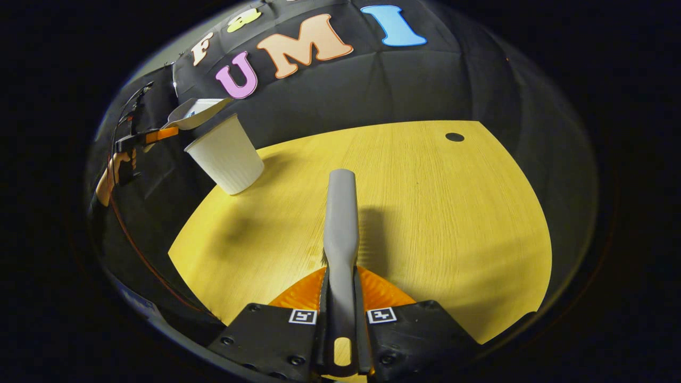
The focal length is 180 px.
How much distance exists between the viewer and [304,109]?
0.572 metres

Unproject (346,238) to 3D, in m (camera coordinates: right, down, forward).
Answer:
(0.005, 0.040, 0.127)

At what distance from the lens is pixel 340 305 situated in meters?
0.085

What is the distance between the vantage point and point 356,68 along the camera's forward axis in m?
0.411

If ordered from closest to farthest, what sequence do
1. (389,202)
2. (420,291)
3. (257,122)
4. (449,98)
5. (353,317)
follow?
(353,317) → (420,291) → (389,202) → (449,98) → (257,122)

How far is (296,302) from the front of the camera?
79mm

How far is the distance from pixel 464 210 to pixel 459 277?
0.354 feet

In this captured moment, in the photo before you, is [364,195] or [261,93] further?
[261,93]

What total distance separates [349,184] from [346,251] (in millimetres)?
77

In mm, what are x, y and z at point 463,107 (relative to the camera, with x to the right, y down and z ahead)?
(433, -334, 397)

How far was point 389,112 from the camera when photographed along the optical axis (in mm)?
513

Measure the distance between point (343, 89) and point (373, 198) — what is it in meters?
0.463

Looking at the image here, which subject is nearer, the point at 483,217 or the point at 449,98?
the point at 483,217

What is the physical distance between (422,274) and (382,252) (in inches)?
2.28

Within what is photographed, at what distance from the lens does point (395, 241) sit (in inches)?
7.69

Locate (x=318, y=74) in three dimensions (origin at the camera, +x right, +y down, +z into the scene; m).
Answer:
(-0.070, -0.460, 0.450)

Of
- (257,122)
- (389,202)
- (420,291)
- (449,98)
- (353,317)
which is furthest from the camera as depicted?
(257,122)

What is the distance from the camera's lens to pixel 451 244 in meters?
0.162

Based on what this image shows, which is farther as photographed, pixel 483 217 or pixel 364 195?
pixel 364 195

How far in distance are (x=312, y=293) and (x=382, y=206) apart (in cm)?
18.3

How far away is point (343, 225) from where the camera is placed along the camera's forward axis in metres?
0.135

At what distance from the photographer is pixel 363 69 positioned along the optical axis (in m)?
0.408

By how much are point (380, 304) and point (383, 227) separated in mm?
146
